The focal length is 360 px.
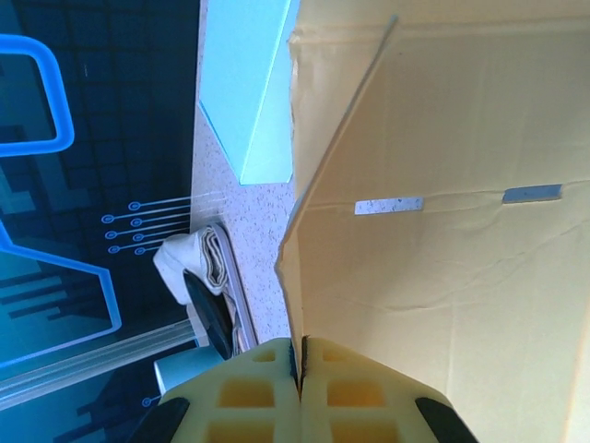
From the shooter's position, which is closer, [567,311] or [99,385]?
[567,311]

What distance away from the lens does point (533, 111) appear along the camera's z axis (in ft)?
0.41

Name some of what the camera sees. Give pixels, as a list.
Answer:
- box wall (442, 232)

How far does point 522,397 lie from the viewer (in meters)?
0.16

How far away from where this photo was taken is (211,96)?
28.0cm

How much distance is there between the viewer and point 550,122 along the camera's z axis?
0.12 m

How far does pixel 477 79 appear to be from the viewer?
12.1 cm

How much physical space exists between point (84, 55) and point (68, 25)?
0.03m

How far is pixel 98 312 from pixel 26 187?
1.097 ft

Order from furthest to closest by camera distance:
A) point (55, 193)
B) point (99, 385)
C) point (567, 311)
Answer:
point (99, 385) > point (55, 193) > point (567, 311)

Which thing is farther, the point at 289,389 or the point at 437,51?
the point at 437,51

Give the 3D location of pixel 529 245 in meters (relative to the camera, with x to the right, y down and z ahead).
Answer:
(0.092, 0.008, 0.142)

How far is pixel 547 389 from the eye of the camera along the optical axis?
0.520ft

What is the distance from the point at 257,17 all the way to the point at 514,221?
16.3 centimetres

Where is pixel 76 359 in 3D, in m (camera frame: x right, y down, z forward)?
(-0.469, 0.287, 0.764)

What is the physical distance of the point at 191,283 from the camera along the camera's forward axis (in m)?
0.54

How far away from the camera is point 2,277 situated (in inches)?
20.69

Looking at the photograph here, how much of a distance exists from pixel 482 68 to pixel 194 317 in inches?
29.74
